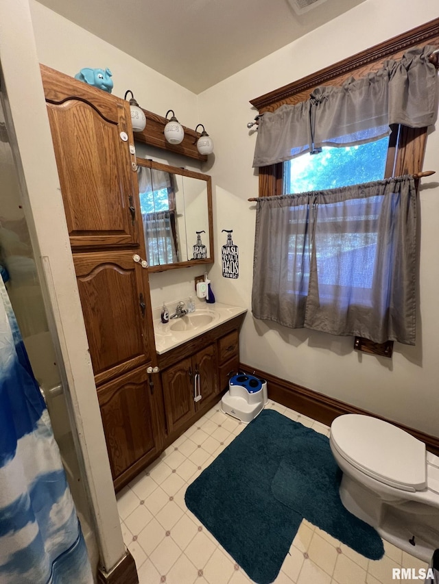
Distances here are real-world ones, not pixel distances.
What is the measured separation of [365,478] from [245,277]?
1.45 m

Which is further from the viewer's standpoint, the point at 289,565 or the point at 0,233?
the point at 289,565

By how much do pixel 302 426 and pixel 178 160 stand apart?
7.72 feet

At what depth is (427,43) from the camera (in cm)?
112

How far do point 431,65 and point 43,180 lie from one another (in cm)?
176

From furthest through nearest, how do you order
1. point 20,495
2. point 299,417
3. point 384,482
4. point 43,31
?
1. point 299,417
2. point 43,31
3. point 384,482
4. point 20,495

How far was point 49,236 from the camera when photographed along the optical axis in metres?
0.65

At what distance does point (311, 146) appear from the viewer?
1.44 metres

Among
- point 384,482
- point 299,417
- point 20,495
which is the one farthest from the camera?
point 299,417

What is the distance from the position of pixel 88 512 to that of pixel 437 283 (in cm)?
197

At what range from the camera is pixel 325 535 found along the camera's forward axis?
113 cm

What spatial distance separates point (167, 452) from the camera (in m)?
1.60

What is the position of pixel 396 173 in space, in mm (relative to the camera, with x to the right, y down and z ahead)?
(996, -669, 1291)

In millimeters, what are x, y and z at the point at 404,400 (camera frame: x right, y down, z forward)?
(1176, 689, 1456)

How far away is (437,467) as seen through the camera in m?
1.06

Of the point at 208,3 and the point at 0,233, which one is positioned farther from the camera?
the point at 208,3

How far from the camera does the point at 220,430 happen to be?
5.80 ft

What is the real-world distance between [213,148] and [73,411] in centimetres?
207

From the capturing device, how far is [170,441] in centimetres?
165

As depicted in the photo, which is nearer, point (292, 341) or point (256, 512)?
point (256, 512)

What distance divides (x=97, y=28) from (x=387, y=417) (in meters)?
3.03

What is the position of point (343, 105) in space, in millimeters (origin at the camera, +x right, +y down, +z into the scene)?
(710, -1070, 1313)

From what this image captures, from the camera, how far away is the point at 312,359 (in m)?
1.78
